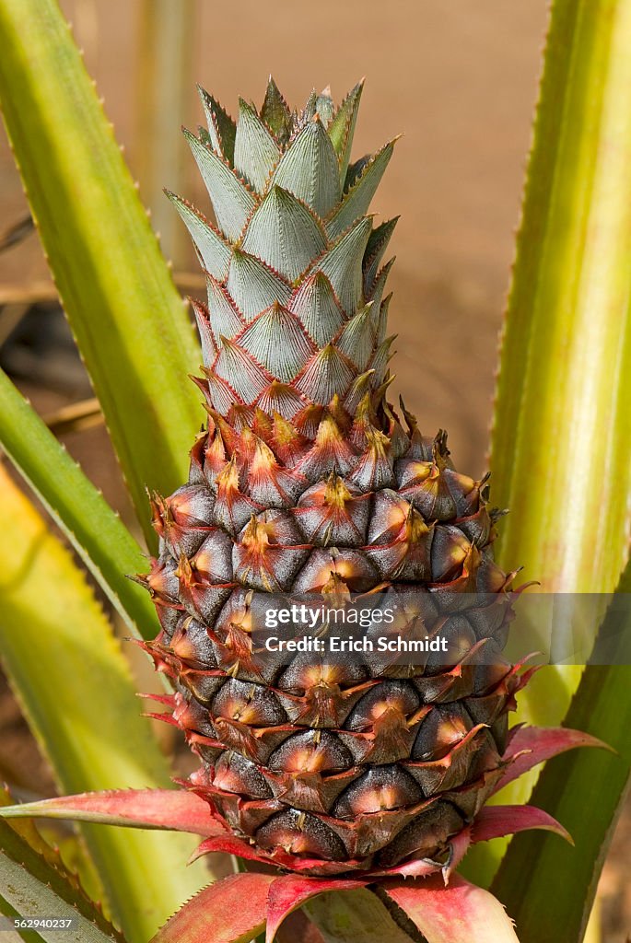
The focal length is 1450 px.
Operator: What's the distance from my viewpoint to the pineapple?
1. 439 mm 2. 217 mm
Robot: 1.
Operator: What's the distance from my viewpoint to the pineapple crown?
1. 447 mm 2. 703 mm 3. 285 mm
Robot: 1.
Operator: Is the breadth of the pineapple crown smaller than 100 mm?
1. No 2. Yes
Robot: 2.
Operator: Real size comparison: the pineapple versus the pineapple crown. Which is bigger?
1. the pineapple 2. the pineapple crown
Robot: 1.
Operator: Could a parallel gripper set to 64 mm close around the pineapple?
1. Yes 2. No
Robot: 2.
